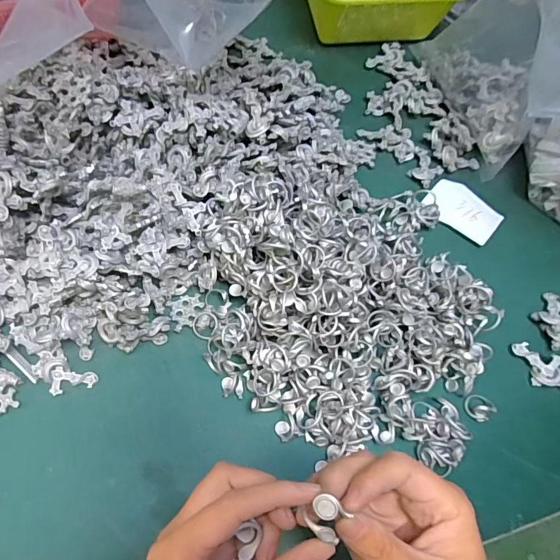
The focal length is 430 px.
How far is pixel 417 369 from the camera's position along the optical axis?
38.2 centimetres

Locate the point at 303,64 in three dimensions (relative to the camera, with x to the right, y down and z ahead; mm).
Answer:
(17, -255, 577)

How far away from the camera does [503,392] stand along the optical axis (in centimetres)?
40.5

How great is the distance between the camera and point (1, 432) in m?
0.299

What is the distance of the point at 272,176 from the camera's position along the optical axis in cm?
42.4

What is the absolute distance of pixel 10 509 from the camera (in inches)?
10.81

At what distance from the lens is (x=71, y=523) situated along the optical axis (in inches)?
11.08

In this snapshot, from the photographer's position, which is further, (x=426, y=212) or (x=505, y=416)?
(x=426, y=212)

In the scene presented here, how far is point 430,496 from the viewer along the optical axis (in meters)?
0.215

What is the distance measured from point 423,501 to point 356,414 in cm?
13.3

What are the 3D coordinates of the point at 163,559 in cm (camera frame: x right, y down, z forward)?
(-5.3, 12.6, 17.0)

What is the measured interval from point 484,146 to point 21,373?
534 millimetres

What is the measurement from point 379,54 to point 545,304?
36.0 cm

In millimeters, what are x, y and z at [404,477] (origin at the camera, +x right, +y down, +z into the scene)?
(57, 97, 210)

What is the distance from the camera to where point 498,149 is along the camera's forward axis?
1.772 ft

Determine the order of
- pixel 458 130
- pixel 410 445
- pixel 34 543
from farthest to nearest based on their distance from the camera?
pixel 458 130 → pixel 410 445 → pixel 34 543

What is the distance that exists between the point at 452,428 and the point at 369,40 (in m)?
0.486

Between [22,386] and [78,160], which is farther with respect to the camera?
[78,160]

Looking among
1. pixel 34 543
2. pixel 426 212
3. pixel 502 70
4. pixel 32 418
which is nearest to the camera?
pixel 34 543

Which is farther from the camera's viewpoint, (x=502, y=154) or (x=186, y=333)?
(x=502, y=154)

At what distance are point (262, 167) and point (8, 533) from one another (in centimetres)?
38.0

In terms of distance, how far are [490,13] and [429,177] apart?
1.052 feet

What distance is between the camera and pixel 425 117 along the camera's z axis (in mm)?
569
